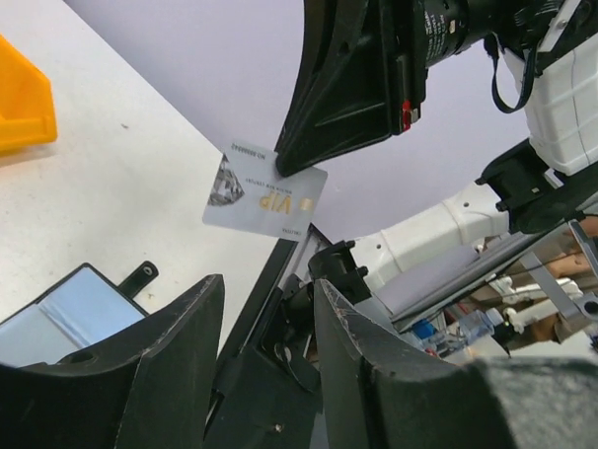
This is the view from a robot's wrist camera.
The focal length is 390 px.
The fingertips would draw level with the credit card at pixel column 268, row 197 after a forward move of 3.8 inches.
